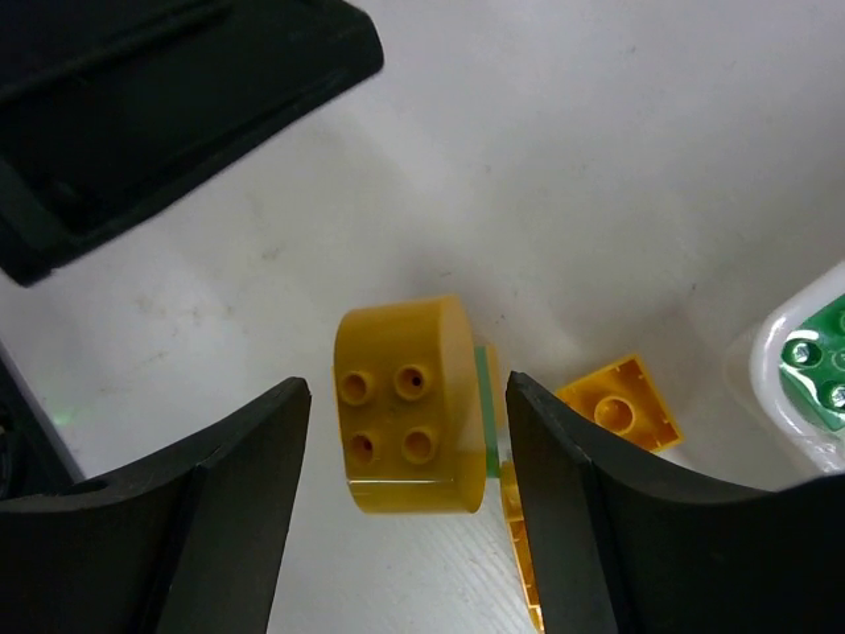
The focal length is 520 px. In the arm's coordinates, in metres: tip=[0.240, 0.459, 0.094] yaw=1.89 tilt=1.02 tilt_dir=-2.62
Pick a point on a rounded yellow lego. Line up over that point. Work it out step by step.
Rounded yellow lego: at (405, 379)
Going straight down, the gripper lands at: (406, 388)
Offset right in the picture ~ 0.005 m
Offset up in the picture ~ 0.003 m
Picture right, in the arm's axes = (cos(yaw), sin(yaw)) = (cos(1.89), sin(1.89)) = (-0.314, 0.949)
Picture up, in the arm's axes = (-sin(yaw), cos(yaw)) = (-0.949, -0.314)
Move = offset right * picture right + offset up * picture up = 0.005 * (-0.314, 0.949) + 0.003 * (-0.949, -0.314) = (-0.004, 0.004) m
New position = tip + move = (0.240, 0.459) + (-0.004, 0.004) = (0.236, 0.463) m
Length of the move = sqrt((-0.004)**2 + 0.004**2) = 0.006 m
Lined up to begin with (within 0.02 m)? 0.006 < 0.02, so yes
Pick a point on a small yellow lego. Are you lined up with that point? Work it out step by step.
Small yellow lego: at (617, 396)
Going straight down, the gripper lands at: (406, 388)
Offset right in the picture ~ 0.058 m
Offset up in the picture ~ -0.004 m
Picture right, in the arm's axes = (cos(yaw), sin(yaw)) = (cos(1.89), sin(1.89)) = (-0.314, 0.949)
Picture up, in the arm's axes = (-sin(yaw), cos(yaw)) = (-0.949, -0.314)
Move = offset right * picture right + offset up * picture up = 0.058 * (-0.314, 0.949) + (-0.004) * (-0.949, -0.314) = (-0.014, 0.056) m
New position = tip + move = (0.240, 0.459) + (-0.014, 0.056) = (0.226, 0.515) m
Length of the move = sqrt((-0.014)**2 + 0.056**2) = 0.058 m
Lined up (within 0.02 m)? 0.058 >= 0.02, so no
